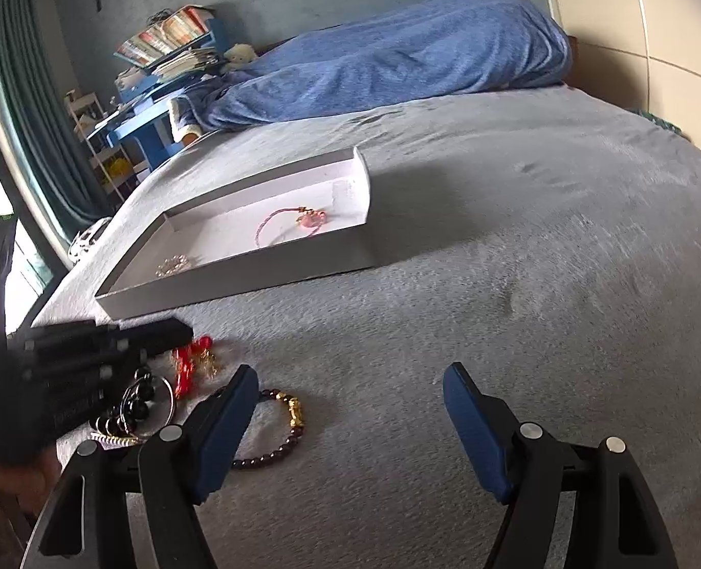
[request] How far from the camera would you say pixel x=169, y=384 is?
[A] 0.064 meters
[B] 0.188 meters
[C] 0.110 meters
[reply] [B] 0.188 meters
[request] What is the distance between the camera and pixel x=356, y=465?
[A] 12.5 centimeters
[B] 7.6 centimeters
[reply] [A] 12.5 centimeters
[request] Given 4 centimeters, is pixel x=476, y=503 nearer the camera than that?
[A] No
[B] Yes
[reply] [A] No
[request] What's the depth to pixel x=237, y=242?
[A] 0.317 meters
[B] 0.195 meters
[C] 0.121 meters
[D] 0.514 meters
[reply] [A] 0.317 meters
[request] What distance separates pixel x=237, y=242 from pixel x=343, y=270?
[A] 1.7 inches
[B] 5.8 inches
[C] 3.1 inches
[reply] [B] 5.8 inches
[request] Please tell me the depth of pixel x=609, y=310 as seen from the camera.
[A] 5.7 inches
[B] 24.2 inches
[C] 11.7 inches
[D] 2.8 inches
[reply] [A] 5.7 inches
